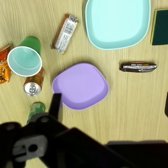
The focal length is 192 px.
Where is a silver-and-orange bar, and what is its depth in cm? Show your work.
Position in the image: (65, 34)
Opposite edges: (58, 51), (72, 15)
Span in the image = √((72 - 58)² + (51 - 15)²) = 39 px
True span ≈ 12.1 cm
Distance = focal length · true span / span in the image = 192 · 12.1 / 39 = 59.6 cm
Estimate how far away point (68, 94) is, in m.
0.732
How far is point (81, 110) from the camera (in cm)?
78.4
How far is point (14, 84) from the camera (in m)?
0.699
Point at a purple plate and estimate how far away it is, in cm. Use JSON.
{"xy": [80, 86], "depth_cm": 71.7}
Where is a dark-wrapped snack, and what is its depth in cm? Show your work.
Position in the image: (138, 67)
Opposite edges: (119, 67), (156, 67)
Span in the image = 156 - 119 = 37 px
True span ≈ 12.6 cm
Distance = focal length · true span / span in the image = 192 · 12.6 / 37 = 65.4 cm
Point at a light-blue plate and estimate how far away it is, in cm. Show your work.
Position in the image: (118, 17)
Opposite edges: (85, 17), (150, 17)
Span in the image = 150 - 85 = 65 px
True span ≈ 19.1 cm
Distance = focal length · true span / span in the image = 192 · 19.1 / 65 = 56.4 cm
